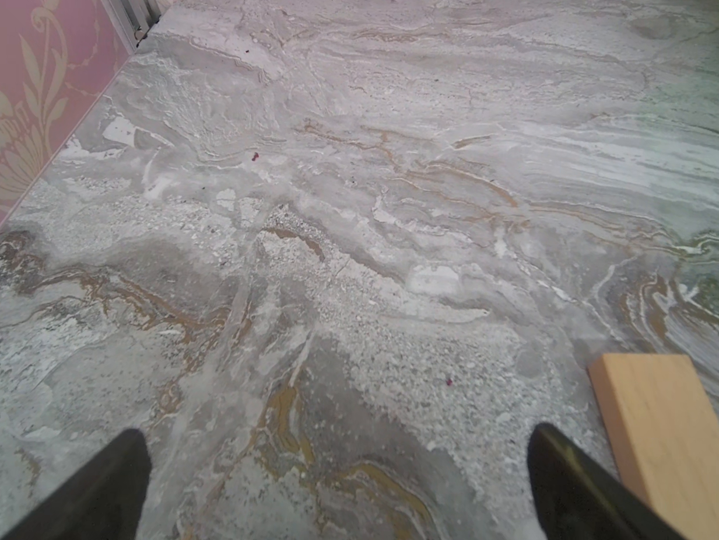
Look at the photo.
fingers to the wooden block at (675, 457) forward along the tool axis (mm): 14
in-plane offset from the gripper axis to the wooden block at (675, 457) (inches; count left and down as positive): [-4, 1]
